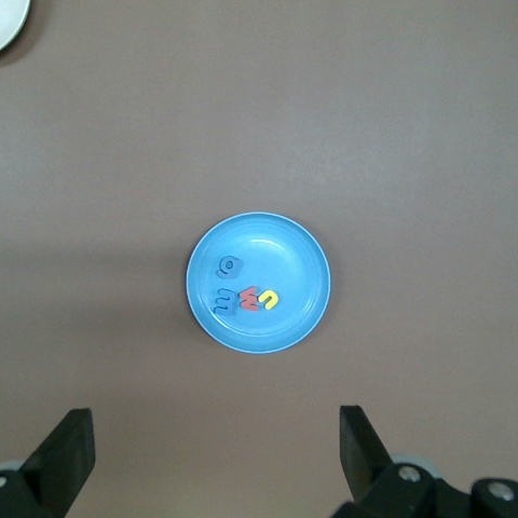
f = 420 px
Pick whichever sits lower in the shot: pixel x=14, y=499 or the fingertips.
Pixel x=14, y=499.

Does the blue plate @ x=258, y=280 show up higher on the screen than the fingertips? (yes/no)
Yes.

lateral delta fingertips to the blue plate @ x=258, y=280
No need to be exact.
Right: 3 cm.

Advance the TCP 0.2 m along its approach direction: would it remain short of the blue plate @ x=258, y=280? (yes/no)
Yes.

